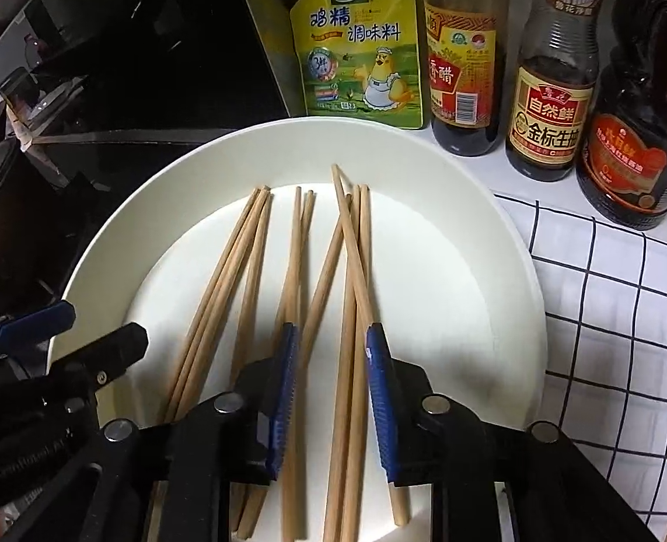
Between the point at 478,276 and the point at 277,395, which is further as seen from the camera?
the point at 478,276

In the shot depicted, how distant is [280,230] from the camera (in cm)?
26.0

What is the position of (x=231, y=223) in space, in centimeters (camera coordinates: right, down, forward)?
(-8.1, -3.7, 27.5)

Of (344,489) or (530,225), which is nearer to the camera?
(344,489)

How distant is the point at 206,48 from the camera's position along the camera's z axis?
284 mm

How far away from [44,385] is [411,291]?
7.68 inches

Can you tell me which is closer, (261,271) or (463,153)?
(261,271)

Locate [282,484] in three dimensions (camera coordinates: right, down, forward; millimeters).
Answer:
(-27, 115, 168)

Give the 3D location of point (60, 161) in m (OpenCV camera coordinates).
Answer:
(-0.526, -0.204, 0.519)

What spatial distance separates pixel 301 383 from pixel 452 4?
0.264 m

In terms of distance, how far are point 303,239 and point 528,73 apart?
0.670 feet

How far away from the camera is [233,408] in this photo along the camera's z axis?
75 mm

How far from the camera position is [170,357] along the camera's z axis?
0.224 m

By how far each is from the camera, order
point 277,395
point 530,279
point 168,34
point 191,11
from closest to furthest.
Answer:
1. point 277,395
2. point 530,279
3. point 191,11
4. point 168,34

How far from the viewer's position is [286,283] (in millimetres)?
228

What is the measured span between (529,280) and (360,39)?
267 mm

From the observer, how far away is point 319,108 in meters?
0.349

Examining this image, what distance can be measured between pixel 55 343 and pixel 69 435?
14.4 centimetres

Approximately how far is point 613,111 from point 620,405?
0.199 metres

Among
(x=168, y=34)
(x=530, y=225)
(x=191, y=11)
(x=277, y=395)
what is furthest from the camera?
(x=168, y=34)

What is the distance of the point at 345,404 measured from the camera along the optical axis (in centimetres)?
18.2

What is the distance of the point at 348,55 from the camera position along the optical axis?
11.59 inches

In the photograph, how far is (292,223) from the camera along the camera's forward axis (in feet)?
0.820
